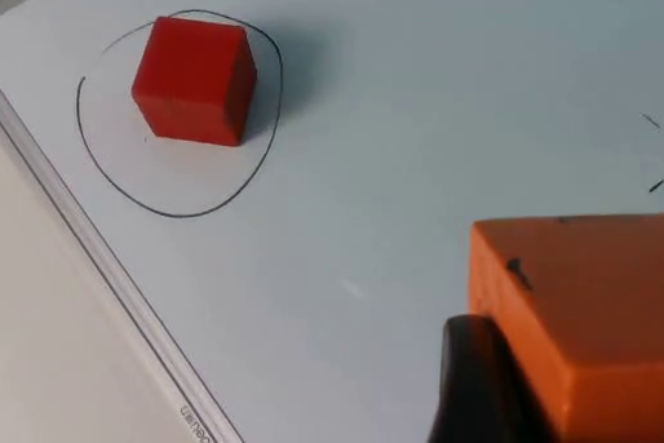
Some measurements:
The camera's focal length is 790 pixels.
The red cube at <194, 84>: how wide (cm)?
Around 6.8 cm across.

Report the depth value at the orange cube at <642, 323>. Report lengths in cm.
The camera is 10.0 cm from the orange cube at <642, 323>.

